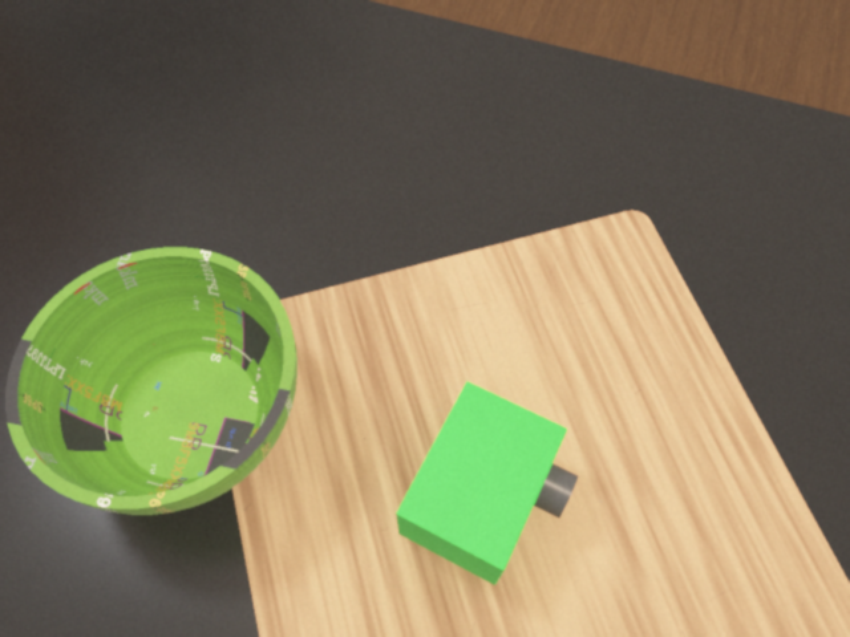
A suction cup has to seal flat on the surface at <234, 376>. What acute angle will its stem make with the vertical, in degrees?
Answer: around 0°
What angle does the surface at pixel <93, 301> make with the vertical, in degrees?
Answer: around 9°
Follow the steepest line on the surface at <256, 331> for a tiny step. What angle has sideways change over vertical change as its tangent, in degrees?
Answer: around 25°
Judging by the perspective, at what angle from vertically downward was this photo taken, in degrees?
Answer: around 28°
